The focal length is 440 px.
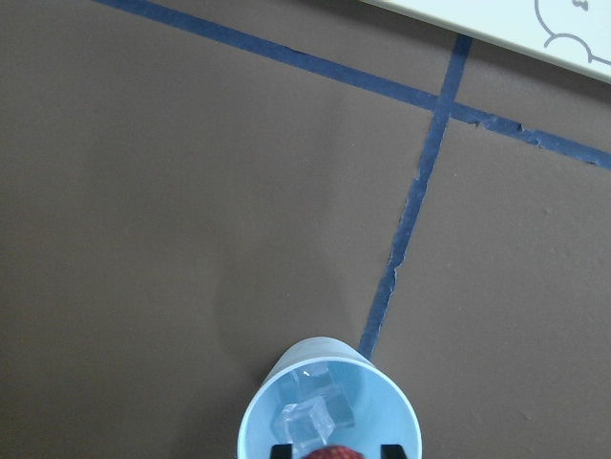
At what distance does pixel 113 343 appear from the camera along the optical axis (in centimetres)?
26.4

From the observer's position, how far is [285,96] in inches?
10.47

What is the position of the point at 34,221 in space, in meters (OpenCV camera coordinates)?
(-0.161, -0.006, 0.263)

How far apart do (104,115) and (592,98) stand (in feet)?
0.967

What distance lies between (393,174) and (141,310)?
0.171m

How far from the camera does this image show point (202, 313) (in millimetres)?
265

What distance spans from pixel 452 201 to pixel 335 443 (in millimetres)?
155

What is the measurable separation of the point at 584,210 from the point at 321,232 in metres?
0.161

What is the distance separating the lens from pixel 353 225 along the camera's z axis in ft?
0.876

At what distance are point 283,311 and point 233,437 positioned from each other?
0.081 metres

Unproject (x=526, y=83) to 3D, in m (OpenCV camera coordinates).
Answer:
(0.134, -0.090, 0.269)

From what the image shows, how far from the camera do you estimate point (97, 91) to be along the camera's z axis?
26.4 centimetres

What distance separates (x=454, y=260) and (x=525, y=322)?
0.189 ft

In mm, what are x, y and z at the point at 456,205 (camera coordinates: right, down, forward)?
(91, -16, 268)

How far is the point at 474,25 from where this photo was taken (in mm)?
266

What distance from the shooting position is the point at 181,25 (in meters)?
0.265

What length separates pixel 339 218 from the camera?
267 mm

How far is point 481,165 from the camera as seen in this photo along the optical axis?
0.268 metres
